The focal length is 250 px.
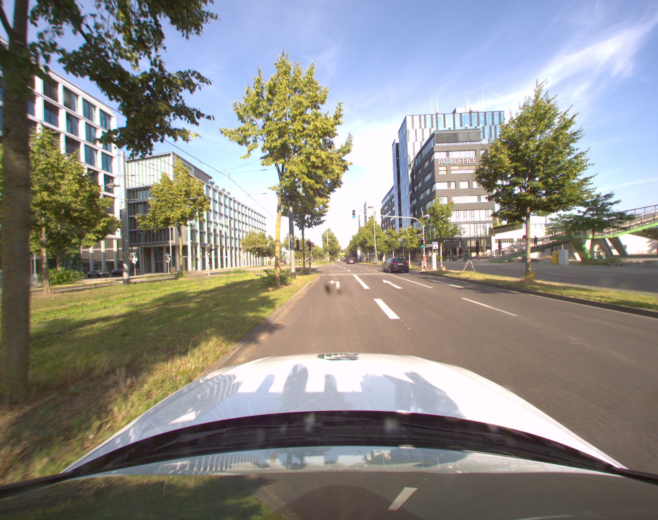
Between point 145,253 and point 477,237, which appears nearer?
point 477,237

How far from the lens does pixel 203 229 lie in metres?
71.8

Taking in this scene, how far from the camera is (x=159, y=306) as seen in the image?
860cm

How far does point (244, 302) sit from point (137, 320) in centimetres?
272

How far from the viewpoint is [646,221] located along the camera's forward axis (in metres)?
32.1

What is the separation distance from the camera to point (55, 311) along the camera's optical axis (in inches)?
319

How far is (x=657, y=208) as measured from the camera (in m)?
33.0

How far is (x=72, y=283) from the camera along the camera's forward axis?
23148 mm

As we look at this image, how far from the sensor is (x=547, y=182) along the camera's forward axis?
11016 mm

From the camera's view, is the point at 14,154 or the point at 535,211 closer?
the point at 14,154

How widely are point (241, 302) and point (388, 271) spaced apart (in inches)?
801

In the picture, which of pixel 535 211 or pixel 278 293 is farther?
pixel 535 211

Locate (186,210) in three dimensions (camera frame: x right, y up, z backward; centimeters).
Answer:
(-1153, 393, -2059)

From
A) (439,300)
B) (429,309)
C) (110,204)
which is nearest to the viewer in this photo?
(429,309)

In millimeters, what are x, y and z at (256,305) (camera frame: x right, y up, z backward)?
(-2153, -1315, -7531)

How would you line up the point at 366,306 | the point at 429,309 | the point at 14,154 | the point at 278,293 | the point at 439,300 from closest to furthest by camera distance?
1. the point at 14,154
2. the point at 429,309
3. the point at 366,306
4. the point at 439,300
5. the point at 278,293

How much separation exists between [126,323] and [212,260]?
2977 inches

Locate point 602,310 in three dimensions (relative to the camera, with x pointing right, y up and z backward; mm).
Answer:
(7390, -1329, -6621)

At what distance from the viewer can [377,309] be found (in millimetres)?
7251

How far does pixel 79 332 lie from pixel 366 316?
6.48 metres

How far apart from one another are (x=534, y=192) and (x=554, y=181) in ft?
2.88

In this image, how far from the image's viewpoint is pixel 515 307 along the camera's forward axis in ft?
23.5

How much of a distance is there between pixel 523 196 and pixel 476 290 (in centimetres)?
535
